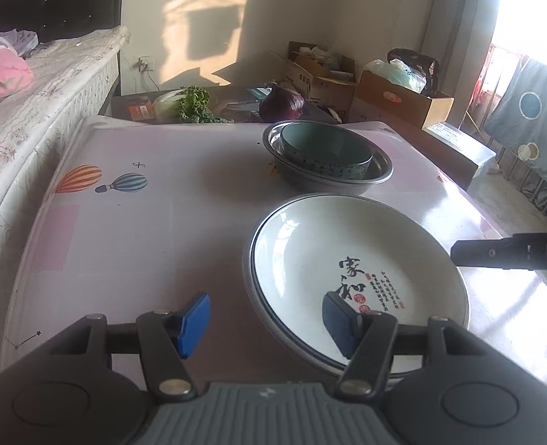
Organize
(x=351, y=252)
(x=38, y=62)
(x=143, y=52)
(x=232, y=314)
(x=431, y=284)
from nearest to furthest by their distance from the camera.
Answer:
(x=232, y=314), (x=431, y=284), (x=351, y=252), (x=38, y=62), (x=143, y=52)

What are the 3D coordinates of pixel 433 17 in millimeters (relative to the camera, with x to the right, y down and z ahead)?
(822, -1046, 1143)

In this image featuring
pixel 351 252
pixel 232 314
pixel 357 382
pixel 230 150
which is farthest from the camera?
pixel 230 150

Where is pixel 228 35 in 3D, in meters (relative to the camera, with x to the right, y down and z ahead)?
(-0.258, -1.106, 1.556)

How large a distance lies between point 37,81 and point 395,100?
3.610ft

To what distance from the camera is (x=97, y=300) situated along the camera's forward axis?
0.204 meters

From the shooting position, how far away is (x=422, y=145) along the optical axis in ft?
3.168

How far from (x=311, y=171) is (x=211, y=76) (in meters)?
1.656

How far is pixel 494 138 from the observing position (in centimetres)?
191.8

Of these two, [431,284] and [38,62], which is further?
[38,62]

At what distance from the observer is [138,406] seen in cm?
5.0

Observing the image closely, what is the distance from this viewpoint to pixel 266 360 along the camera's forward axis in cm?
19.6

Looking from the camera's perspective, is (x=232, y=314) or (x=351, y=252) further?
(x=351, y=252)

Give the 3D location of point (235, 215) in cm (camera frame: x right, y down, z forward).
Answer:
(-3.9, -0.7, 30.7)

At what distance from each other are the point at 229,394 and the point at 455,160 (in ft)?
3.484

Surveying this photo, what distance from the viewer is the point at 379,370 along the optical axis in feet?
0.213

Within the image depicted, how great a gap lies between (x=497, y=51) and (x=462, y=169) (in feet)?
6.138

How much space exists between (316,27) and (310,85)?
1.669 feet

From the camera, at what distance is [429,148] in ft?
3.115

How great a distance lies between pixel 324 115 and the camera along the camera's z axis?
749 mm

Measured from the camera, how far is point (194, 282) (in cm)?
23.7

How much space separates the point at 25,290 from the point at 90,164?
0.206 m

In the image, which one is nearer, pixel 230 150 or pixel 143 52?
pixel 230 150
